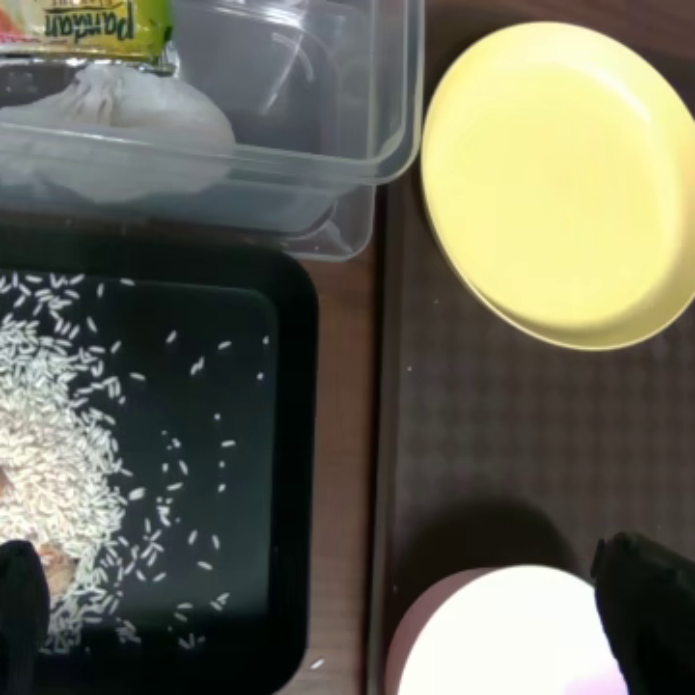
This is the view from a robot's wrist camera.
side shift to align with the black tray seen at (x=222, y=292) ... 45mm to the left
forward distance from fingertips along the gripper's pointing direction to the black tray seen at (x=222, y=292) ... 215mm
